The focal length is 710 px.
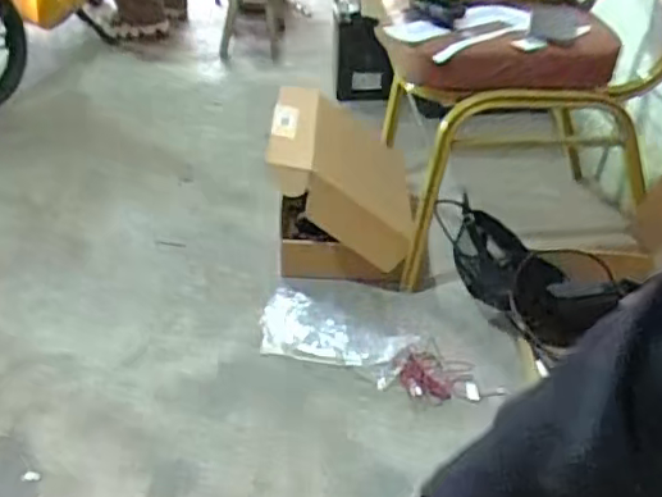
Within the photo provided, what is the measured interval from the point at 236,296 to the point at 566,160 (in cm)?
81.9

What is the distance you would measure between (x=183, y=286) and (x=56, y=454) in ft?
1.31

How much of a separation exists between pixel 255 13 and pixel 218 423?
1127mm

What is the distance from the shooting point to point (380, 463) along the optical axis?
1.06 metres

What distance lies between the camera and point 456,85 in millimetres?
1130

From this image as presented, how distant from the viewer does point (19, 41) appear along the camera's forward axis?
166.0 centimetres

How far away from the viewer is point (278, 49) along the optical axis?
1.89 meters

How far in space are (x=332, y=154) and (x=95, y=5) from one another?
0.96 meters

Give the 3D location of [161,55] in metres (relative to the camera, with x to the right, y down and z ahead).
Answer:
(-0.444, -0.506, 1.854)

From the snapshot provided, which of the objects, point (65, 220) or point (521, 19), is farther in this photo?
point (65, 220)

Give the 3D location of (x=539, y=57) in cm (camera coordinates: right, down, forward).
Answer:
(32.5, -29.9, 113.1)

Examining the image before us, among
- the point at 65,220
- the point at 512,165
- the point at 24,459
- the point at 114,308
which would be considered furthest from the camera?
the point at 512,165

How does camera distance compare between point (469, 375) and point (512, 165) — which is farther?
point (512, 165)

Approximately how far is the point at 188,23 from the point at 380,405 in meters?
1.28

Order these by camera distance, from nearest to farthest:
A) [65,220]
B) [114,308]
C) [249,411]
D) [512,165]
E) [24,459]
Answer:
[24,459] → [249,411] → [114,308] → [65,220] → [512,165]

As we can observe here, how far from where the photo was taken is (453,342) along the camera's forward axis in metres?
1.25

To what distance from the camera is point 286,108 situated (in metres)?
1.27

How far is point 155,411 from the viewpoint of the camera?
3.561 ft

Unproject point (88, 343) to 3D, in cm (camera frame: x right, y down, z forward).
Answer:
(-39.8, 15.7, 115.5)

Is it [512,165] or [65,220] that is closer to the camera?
[65,220]

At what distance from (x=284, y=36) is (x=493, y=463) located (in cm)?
166.6

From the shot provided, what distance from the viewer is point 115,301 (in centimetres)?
123.2

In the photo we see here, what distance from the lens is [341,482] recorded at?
1034 mm
